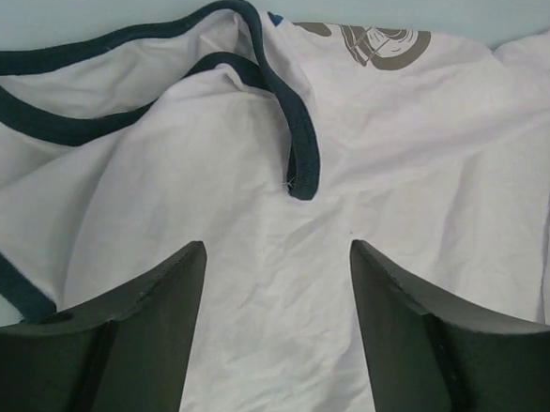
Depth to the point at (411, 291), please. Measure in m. 0.092m.
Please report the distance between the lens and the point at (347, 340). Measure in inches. 11.0in.
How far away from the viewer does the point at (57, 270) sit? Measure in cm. 20.4cm.
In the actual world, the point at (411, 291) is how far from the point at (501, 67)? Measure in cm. 39.4cm.
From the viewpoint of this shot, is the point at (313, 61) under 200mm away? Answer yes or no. No.
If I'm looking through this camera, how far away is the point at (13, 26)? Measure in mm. 209mm.
